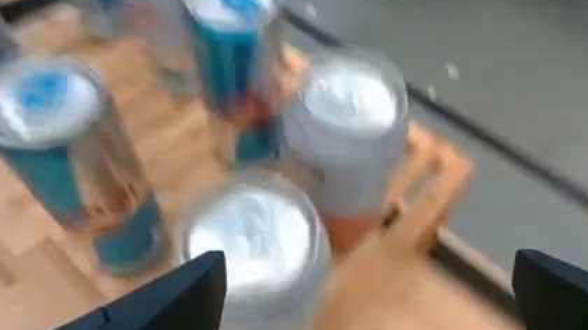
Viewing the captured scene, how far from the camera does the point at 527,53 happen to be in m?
2.014

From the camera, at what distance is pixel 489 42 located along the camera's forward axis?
204.5 centimetres

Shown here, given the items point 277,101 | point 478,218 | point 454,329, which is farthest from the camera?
point 478,218

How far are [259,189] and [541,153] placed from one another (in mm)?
1766

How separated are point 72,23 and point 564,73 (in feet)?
6.828

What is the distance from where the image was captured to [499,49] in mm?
2018

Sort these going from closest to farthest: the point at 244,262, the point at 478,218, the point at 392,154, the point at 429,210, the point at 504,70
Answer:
1. the point at 244,262
2. the point at 392,154
3. the point at 429,210
4. the point at 478,218
5. the point at 504,70

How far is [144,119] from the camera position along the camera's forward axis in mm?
382

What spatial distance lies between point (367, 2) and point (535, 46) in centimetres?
81.0

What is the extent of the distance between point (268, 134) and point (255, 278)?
152 mm

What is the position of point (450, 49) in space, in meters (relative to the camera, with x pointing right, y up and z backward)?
(0.698, 0.514, -1.997)

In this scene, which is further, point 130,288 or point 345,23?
point 345,23

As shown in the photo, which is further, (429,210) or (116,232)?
(429,210)

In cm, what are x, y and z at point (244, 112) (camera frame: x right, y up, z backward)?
(-3.0, 3.2, -28.3)

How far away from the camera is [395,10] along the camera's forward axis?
2.125m

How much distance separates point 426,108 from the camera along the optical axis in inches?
70.66

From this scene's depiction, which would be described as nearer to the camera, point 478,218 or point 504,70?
point 478,218

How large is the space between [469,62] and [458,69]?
7.6cm

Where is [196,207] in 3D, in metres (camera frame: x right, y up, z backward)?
(-0.039, -0.018, -0.190)

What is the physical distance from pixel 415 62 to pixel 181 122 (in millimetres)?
1720

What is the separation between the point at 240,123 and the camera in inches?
11.47

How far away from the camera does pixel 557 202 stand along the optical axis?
1.545 meters

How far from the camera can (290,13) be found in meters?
2.077
